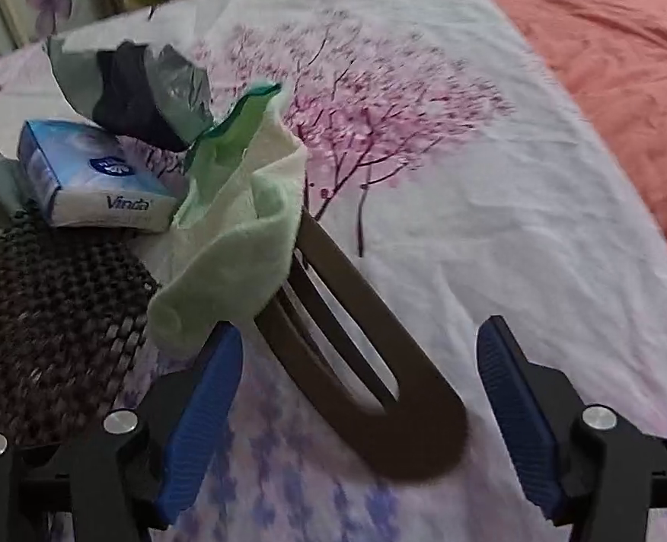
Operator: What's the distance from my viewpoint to the spot at [465, 502]? Reply in plain English.
Robot: The distance between the lens and the spot at [465, 502] is 109 mm.
Operator: How far into the scene is the spot at [659, 402], counting from the camera? Reply in plain English.
Robot: From where the picture was taken, the spot at [659, 402] is about 110 mm away.
Operator: closer one? the spot at [145, 211] / the spot at [619, 392]
Reply in plain English.
Robot: From the camera's viewpoint, the closer of the spot at [145, 211] and the spot at [619, 392] is the spot at [619, 392].
Operator: In this image, which is closer: the spot at [407, 329] or the spot at [355, 197]? Reply in plain English.
Robot: In the comparison between the spot at [407, 329] and the spot at [355, 197], the closer to the camera is the spot at [407, 329].
Operator: Is the separation between the spot at [471, 293] and the camera under 300 mm? Reply YES or NO.
Robot: YES
